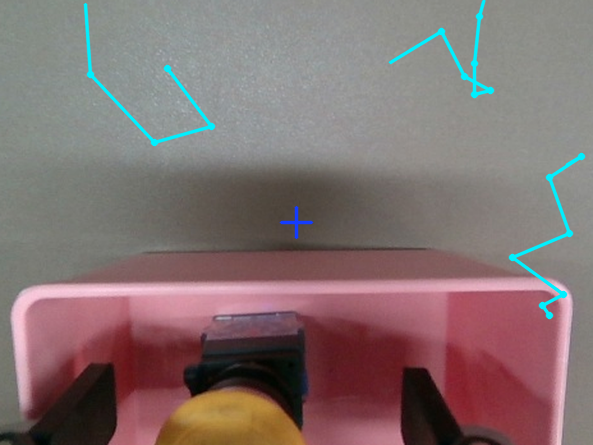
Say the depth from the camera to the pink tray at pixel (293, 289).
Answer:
It's 129 mm away.
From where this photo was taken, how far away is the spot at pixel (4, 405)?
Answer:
Maybe 200 mm.
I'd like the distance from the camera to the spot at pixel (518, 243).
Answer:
Approximately 201 mm.
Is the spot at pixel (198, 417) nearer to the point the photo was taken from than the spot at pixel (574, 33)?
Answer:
yep
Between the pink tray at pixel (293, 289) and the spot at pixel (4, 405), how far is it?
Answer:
Somewhere around 147 mm.
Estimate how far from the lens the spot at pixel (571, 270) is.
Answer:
Around 204 mm.
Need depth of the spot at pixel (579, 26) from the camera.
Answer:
Roughly 188 mm from the viewpoint.
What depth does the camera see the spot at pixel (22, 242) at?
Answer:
About 190 mm from the camera.
